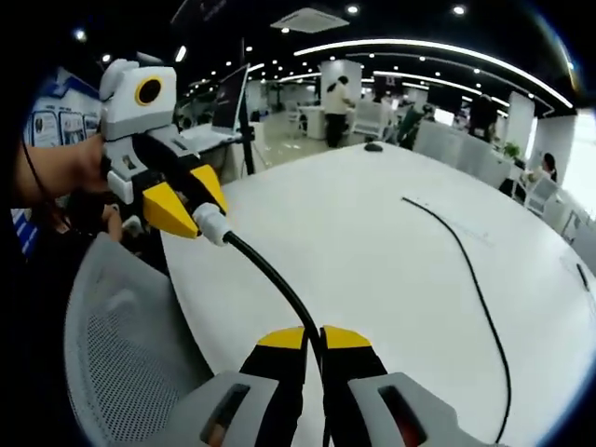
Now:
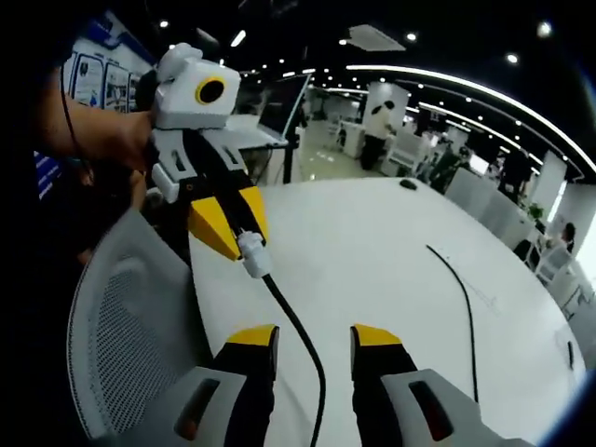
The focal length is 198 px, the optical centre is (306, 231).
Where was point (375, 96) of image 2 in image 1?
[328, 75]
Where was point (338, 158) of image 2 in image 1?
[304, 144]
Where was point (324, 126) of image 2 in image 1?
[284, 116]
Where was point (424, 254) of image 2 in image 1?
[402, 207]
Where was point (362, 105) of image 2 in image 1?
[318, 87]
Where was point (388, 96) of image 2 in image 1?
[341, 72]
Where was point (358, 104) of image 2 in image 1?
[313, 88]
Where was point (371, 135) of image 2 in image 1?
[331, 113]
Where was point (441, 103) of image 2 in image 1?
[396, 68]
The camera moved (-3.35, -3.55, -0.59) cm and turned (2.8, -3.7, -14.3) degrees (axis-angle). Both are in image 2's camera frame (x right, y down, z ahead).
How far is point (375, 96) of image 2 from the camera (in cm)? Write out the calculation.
In image 1: (328, 75)
Lens distortion: too large to triangulate
Depth by eye ≈ 461.6 cm
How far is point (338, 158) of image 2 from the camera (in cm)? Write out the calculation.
In image 1: (304, 144)
Lens distortion: too large to triangulate
Depth by eye ≈ 402.7 cm
